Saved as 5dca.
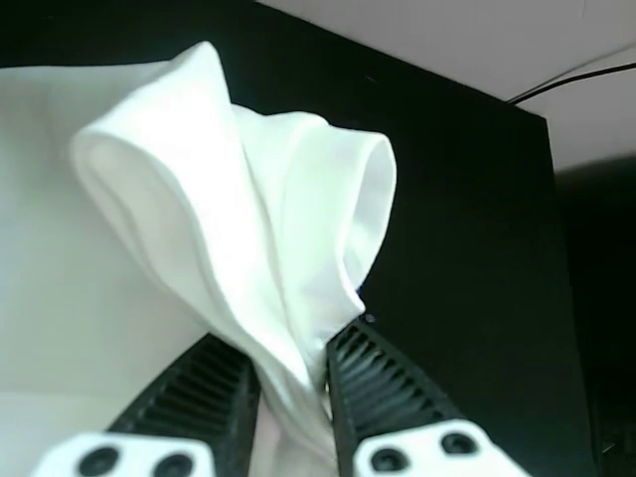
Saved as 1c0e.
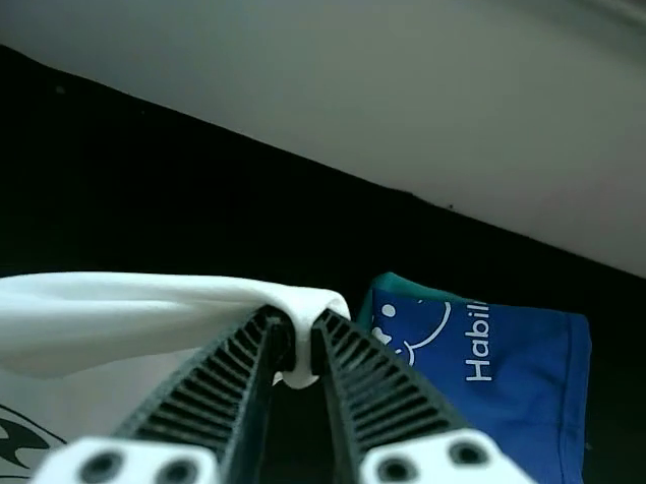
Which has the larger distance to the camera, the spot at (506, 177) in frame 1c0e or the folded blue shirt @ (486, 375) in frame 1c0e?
the spot at (506, 177) in frame 1c0e
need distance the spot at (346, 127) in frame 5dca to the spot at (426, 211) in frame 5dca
about 8.4 cm
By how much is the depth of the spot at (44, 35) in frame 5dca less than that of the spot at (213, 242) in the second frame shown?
17.6 cm
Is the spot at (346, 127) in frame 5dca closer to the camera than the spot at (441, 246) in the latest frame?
yes
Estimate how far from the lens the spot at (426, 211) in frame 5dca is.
about 32.9 cm
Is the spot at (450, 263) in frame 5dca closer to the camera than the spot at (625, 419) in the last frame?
yes
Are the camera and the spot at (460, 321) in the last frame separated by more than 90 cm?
no
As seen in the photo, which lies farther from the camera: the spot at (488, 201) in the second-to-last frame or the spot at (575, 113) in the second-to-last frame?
the spot at (575, 113) in the second-to-last frame
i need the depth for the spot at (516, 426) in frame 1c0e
about 34.2 cm
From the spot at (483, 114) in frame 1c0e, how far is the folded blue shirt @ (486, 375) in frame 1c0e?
about 21.9 cm
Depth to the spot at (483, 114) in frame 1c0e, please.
about 40.6 cm
